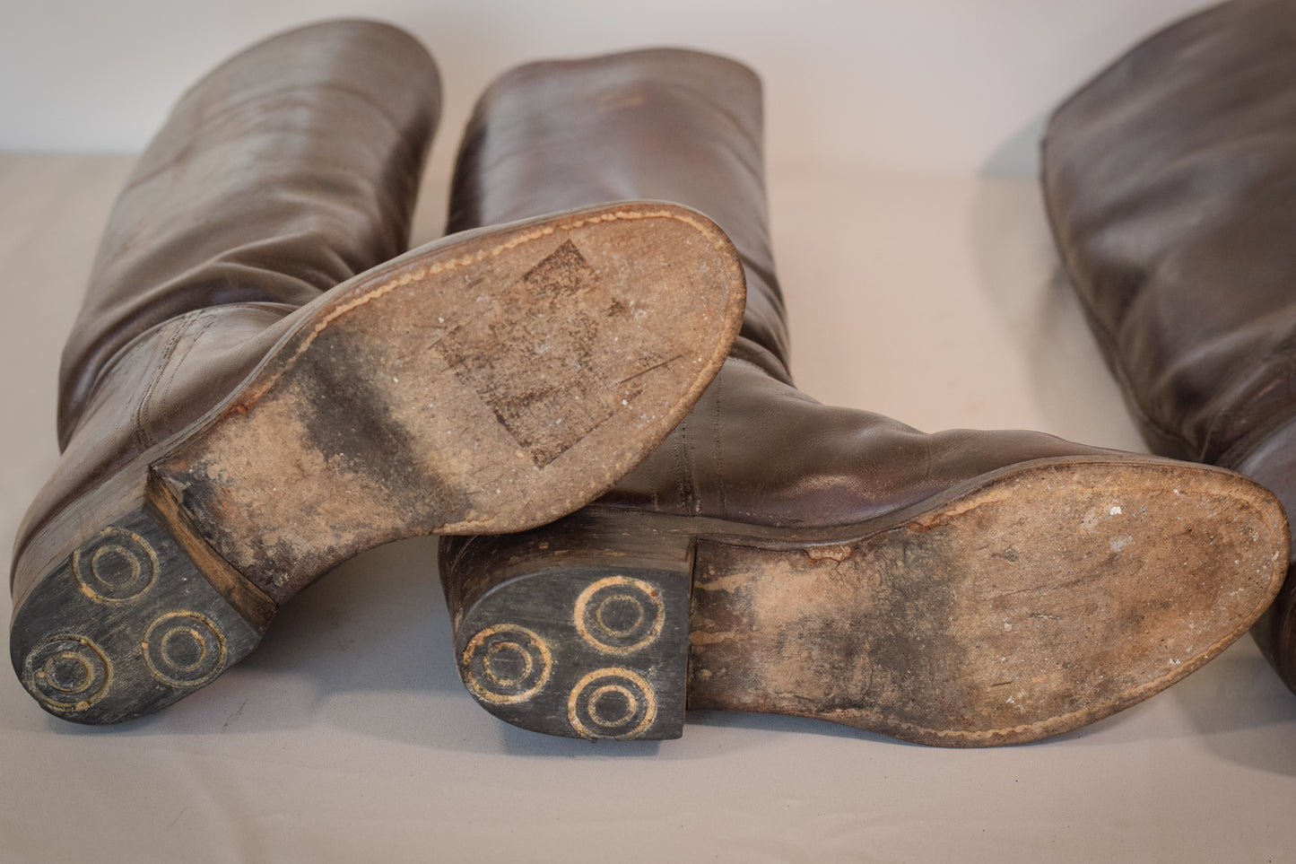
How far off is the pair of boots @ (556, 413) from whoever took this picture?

about 62.7 centimeters

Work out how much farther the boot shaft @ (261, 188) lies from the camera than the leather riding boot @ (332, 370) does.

about 22.5 centimeters

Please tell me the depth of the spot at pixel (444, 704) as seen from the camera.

about 70.7 centimeters

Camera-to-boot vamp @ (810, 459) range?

about 67.4 centimeters

